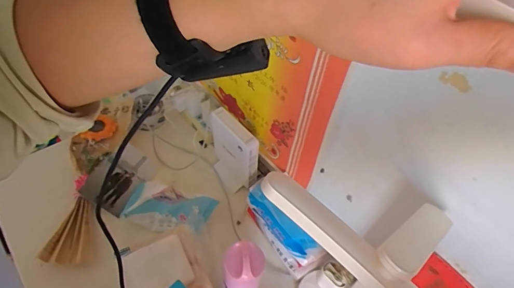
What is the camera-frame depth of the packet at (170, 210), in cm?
71.6
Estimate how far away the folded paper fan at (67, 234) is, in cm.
68.9
